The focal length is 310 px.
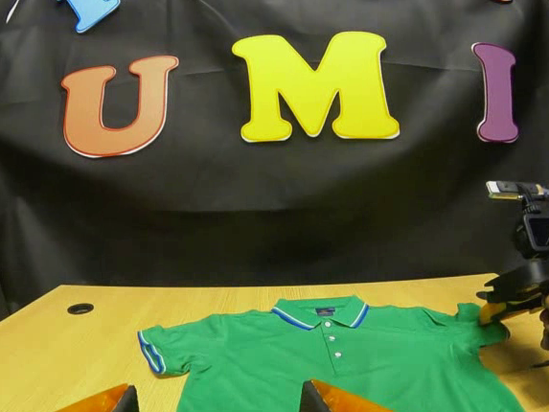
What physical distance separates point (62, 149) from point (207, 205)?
371 millimetres

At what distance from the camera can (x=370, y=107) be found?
0.595 m

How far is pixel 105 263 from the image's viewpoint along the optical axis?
0.617m

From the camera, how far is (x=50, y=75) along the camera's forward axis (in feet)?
1.839

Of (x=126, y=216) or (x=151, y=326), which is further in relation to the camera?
(x=126, y=216)

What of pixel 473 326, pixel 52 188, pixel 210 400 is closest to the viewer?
pixel 210 400

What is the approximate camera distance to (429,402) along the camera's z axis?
234 mm

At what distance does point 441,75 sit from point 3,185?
1071mm

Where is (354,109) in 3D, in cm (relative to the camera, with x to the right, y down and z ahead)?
(17.0, -22.9, 59.7)

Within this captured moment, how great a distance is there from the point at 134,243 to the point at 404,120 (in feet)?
2.167

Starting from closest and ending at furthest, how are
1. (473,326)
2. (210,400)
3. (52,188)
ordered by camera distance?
(210,400), (473,326), (52,188)

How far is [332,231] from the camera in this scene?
628 mm

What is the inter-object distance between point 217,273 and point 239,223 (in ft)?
0.438

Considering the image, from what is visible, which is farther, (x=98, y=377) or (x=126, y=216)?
(x=126, y=216)

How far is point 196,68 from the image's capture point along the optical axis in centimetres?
61.0

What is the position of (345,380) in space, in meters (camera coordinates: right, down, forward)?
(0.090, 0.218, 0.290)

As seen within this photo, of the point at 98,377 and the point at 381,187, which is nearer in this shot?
the point at 98,377

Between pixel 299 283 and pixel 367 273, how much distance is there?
0.153 metres

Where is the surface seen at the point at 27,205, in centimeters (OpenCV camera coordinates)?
(-58.8, -2.9, 56.7)

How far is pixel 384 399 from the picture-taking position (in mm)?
252

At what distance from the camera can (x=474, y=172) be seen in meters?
0.606

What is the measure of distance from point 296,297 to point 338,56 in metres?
0.571

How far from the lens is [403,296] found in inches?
20.52
